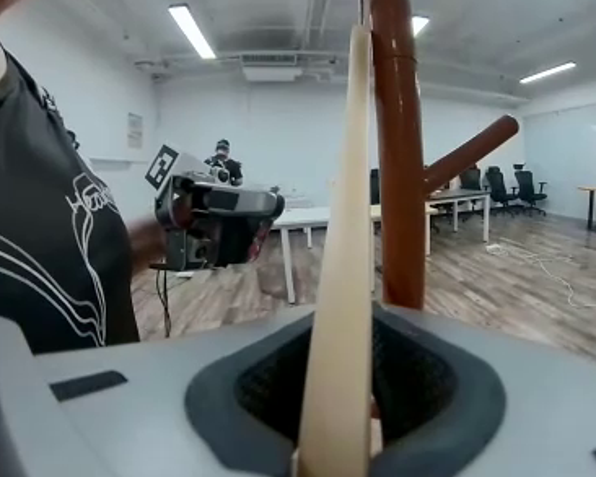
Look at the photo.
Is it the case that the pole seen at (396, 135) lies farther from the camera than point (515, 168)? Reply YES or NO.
NO
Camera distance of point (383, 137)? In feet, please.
Its depth is about 0.5 feet.
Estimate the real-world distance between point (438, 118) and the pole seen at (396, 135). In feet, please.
roughly 17.7 feet
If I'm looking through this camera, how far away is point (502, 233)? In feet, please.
It's roughly 10.4 feet from the lens.
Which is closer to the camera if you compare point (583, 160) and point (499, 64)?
The closer one is point (583, 160).
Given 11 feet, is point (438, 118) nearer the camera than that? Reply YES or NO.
NO
